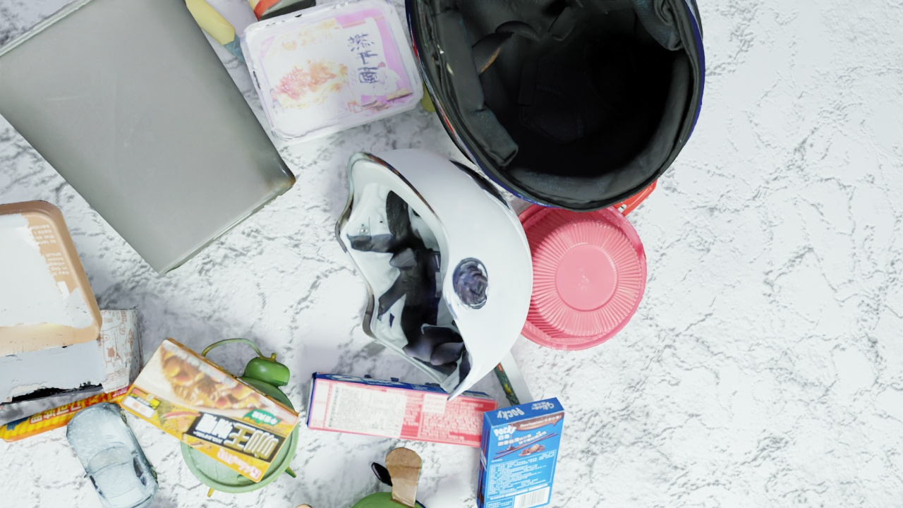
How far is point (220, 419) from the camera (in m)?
0.626
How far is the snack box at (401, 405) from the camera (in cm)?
72.2
